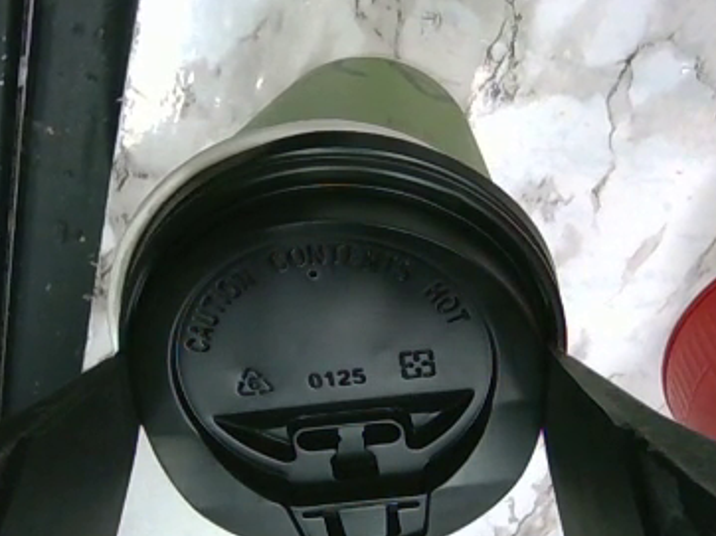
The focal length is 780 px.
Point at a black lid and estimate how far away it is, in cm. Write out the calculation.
Pixel: (341, 313)
Endpoints: (121, 343), (560, 343)
Apparent size = 560 − 121 = 439 px
True size ≈ 8.0 cm
Depth = focal length × true size ÷ apparent size = 780 × 8.0 ÷ 439 = 14.2 cm
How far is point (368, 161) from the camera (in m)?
0.131
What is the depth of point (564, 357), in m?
0.140
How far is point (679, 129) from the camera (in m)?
0.247
